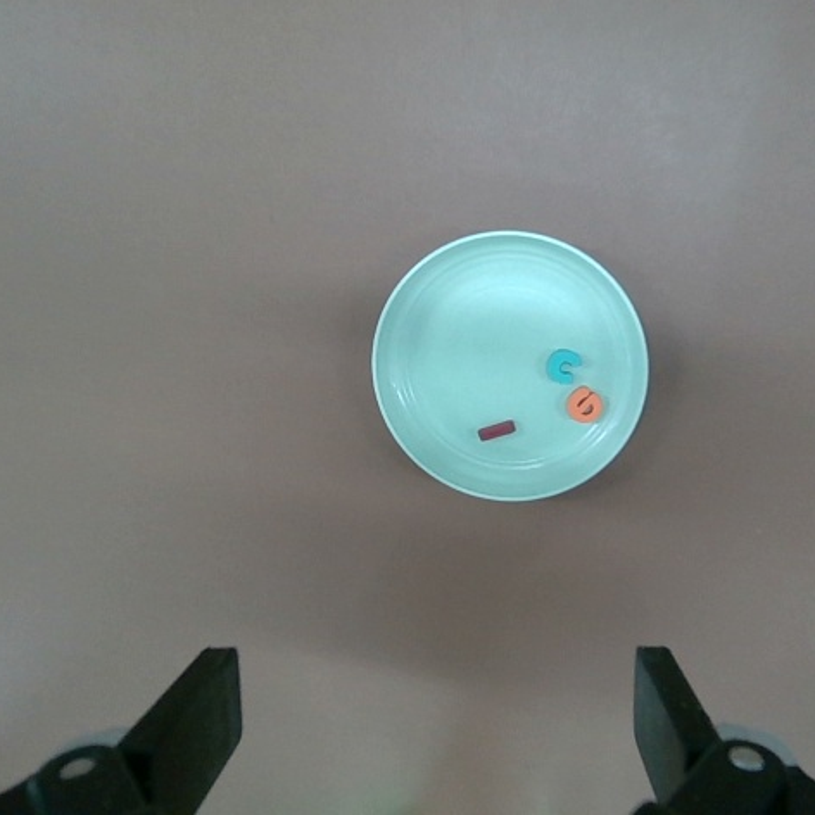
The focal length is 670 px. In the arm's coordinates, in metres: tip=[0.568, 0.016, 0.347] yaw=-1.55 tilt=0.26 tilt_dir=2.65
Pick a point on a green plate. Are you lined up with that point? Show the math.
Green plate: pixel (473, 322)
Going straight down, the gripper lands at: (529, 344)
Offset right in the picture ≈ -0.041 m
Offset up in the picture ≈ 0.017 m
Picture right, in the arm's axes = (cos(yaw), sin(yaw)) = (cos(-1.55), sin(-1.55)) = (0.021, -1.000)
Picture up, in the arm's axes = (-sin(yaw), cos(yaw)) = (1.000, 0.021)
Move = offset right × picture right + offset up × picture up = -0.041 × (0.021, -1.000) + 0.017 × (1.000, 0.021) = (0.016, 0.041) m
Target = tip + move = (0.568, 0.016) + (0.016, 0.041) = (0.584, 0.057) m
Distance to move = √(0.016² + 0.041²) = 0.044 m
Lined up (within 0.02 m)? 0.044 ≥ 0.02, so no
